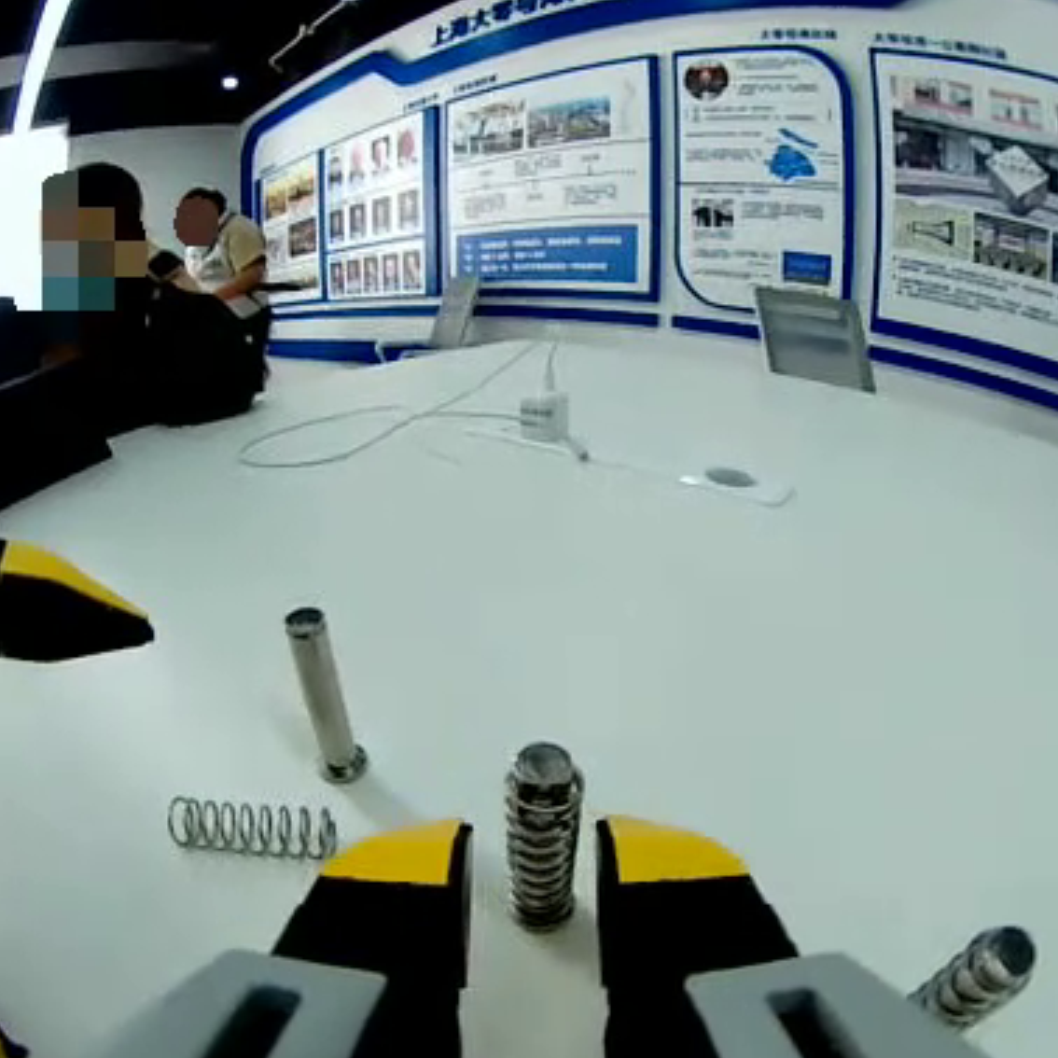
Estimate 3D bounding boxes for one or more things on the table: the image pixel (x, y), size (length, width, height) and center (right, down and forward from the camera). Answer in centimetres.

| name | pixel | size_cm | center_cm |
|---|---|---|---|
| metal spring | [544, 787] | [1.5, 1.0, 5.9] | [0.3, 7.2, 11.5] |

